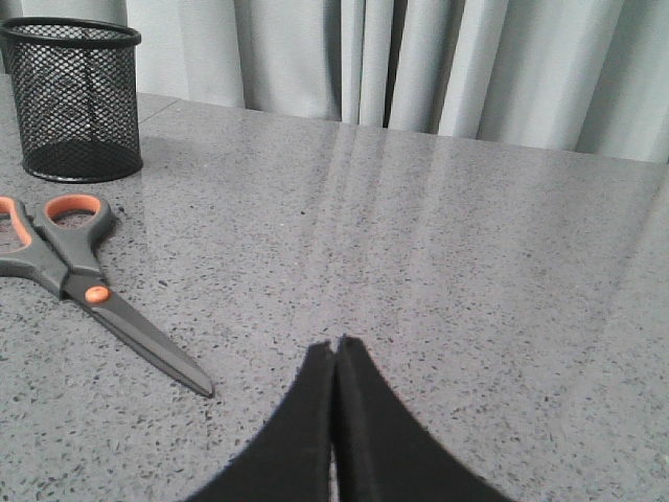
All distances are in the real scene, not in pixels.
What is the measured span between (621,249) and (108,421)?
13.38 inches

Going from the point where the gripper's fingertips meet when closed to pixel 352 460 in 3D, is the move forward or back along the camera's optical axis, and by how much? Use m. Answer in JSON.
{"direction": "back", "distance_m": 0.047}

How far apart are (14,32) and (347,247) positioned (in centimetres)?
24.6

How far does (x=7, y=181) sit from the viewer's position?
0.35 meters

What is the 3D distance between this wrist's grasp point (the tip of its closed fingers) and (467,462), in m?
0.10

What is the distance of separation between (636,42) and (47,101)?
0.56m

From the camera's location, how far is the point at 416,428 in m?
0.08

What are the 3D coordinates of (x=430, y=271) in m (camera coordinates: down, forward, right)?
(0.019, 0.308, 0.055)

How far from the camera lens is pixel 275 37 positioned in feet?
1.95

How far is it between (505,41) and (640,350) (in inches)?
16.36

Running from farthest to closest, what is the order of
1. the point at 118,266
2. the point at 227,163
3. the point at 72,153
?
the point at 227,163 > the point at 72,153 > the point at 118,266

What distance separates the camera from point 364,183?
0.42m

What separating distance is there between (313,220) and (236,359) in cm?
14.7

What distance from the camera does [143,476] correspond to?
0.17 m

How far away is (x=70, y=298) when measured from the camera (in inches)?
9.63

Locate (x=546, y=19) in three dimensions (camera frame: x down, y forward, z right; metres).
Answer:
(-0.233, 0.545, 0.219)

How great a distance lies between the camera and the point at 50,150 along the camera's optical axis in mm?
359

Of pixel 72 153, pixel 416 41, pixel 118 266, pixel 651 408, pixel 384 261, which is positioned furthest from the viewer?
pixel 416 41

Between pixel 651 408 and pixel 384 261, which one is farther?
pixel 384 261

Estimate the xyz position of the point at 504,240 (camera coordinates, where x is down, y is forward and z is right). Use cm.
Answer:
(0.0, 35.9, 11.6)

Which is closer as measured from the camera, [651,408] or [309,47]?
[651,408]

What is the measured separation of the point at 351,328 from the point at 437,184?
8.99 inches

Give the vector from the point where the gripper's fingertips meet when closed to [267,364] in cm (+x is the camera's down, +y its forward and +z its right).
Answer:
(2.2, 10.4, -3.2)

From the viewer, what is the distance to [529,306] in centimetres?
28.5

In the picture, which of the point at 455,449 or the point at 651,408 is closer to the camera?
the point at 455,449

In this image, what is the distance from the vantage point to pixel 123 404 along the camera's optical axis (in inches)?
7.66

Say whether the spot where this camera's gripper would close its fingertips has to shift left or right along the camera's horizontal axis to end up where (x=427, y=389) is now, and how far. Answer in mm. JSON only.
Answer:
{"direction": "right", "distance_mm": 37}
